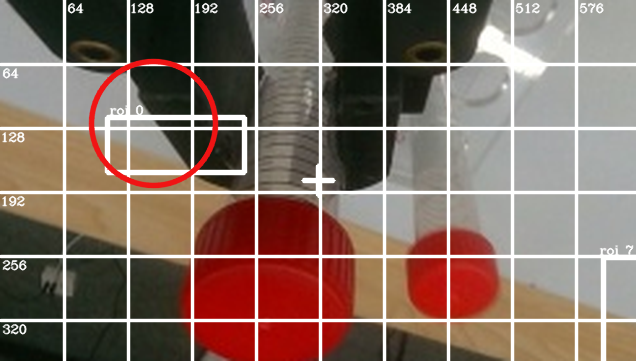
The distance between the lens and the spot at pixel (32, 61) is 24.4 cm.
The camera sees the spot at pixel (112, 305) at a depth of 141.2 cm.
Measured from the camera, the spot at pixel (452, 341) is 39.3 cm away.
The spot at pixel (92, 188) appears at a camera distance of 31.7 cm.
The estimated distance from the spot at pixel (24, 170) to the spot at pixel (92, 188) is 3.5 cm.
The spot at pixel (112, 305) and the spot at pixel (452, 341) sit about 119.4 cm from each other.
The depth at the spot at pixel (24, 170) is 31.1 cm.
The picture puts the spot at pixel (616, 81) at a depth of 22.8 cm.
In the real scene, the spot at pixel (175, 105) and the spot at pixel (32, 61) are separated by 20.3 cm, point to point.
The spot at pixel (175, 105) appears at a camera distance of 7.3 cm.
